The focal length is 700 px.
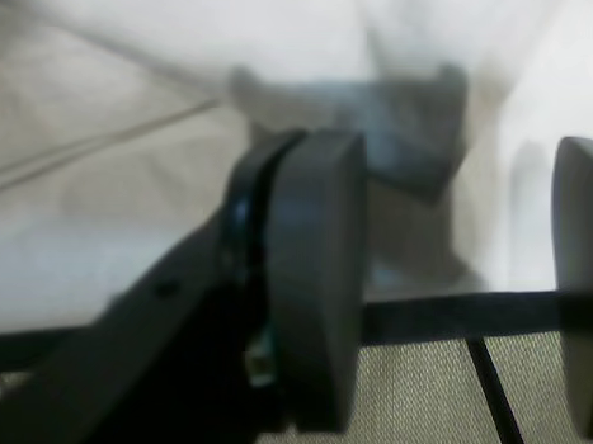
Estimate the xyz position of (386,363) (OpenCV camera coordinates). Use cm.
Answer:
(13.8, 21.3, 103.8)

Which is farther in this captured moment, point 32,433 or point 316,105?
point 316,105

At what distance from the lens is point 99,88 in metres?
0.131

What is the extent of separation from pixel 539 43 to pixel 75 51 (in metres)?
0.082

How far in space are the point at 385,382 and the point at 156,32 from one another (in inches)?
38.39

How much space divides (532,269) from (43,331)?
0.321 ft

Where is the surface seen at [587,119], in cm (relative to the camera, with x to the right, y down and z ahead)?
(5.8, -2.1, 13.2)

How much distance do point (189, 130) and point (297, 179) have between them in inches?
2.11

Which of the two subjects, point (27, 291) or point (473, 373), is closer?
point (27, 291)

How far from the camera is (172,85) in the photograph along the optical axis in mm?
131

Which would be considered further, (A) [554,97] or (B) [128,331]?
(A) [554,97]

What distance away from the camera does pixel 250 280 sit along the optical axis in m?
0.084

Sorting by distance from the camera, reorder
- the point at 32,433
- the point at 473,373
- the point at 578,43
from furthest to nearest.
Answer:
the point at 473,373 → the point at 578,43 → the point at 32,433

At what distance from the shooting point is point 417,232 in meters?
0.141

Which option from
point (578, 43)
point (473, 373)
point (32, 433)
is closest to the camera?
point (32, 433)

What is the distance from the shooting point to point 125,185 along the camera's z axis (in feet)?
0.450

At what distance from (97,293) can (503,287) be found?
0.265 ft

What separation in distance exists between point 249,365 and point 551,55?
84 millimetres

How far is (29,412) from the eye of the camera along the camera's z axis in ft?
0.221

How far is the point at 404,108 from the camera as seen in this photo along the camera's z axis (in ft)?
0.433

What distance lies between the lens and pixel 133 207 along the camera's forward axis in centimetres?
13.8

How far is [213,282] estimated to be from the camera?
8.4 centimetres

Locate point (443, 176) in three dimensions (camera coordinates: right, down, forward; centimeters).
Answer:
(3.0, -0.9, 13.6)
